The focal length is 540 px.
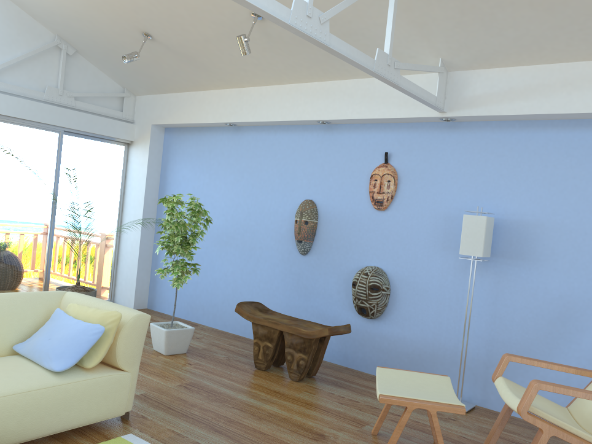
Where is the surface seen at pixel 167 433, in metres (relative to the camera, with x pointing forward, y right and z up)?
(3.11, -0.73, -1.21)

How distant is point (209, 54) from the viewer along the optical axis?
518 cm

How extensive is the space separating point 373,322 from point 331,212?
1073 millimetres

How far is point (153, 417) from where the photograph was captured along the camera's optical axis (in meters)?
3.33

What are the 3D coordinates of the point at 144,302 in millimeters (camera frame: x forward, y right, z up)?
(6584, -1827, -971)

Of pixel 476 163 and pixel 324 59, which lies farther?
pixel 324 59

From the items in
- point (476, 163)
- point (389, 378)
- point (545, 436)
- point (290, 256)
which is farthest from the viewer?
point (290, 256)

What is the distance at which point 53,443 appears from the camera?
2854 mm

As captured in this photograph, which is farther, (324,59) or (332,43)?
(324,59)

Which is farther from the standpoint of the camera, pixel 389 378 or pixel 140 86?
pixel 140 86

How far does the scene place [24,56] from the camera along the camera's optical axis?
554cm

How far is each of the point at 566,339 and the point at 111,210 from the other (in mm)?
5072

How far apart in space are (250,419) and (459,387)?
1629 millimetres

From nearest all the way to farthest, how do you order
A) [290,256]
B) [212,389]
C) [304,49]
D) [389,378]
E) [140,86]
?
1. [389,378]
2. [212,389]
3. [304,49]
4. [290,256]
5. [140,86]

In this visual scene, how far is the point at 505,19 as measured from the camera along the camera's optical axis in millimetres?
3549

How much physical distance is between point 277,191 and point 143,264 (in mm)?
2107

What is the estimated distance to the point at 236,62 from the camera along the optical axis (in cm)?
516

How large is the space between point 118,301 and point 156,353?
84.6 inches

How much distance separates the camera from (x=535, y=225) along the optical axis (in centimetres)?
399

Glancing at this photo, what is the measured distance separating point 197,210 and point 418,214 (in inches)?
74.6

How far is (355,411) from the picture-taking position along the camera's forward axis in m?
3.79

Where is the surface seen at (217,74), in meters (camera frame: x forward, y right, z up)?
(5.48, -0.79, 1.48)

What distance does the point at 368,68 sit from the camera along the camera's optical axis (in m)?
3.25
